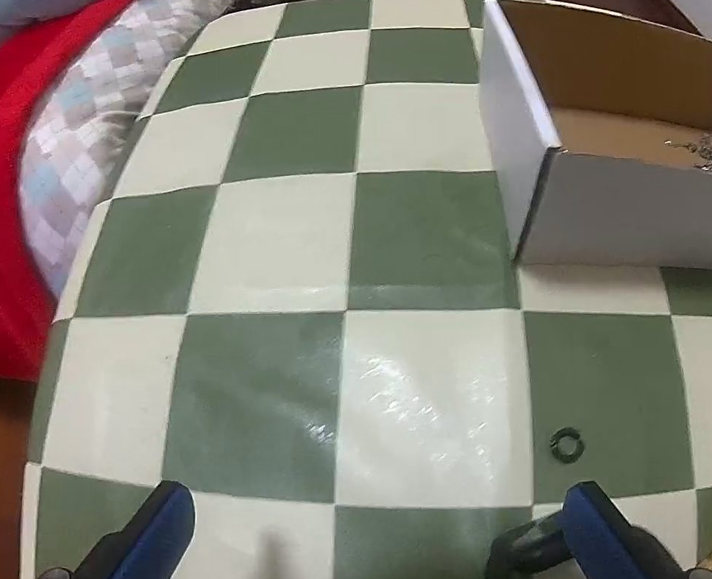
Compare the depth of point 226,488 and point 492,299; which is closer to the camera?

Point 226,488.

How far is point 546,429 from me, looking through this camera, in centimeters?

15.8 centimeters.

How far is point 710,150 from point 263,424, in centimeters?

31.1 centimeters.

